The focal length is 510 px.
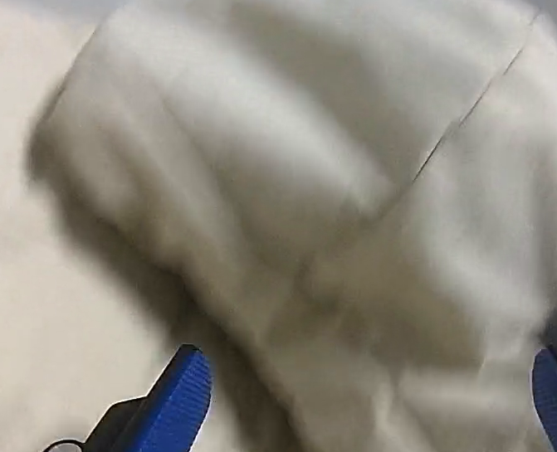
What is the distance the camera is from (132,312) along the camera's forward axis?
0.747ft

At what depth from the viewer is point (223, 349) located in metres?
0.245

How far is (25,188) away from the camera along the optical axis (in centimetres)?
23.2

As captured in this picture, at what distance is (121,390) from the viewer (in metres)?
0.202

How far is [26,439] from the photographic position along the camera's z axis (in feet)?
0.551

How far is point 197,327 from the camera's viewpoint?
24.5 centimetres

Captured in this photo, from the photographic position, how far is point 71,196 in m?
0.242

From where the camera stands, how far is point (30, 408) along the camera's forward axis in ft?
0.574

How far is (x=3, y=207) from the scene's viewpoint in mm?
220

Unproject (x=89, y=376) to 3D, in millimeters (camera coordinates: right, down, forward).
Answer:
(-81, 62, 197)
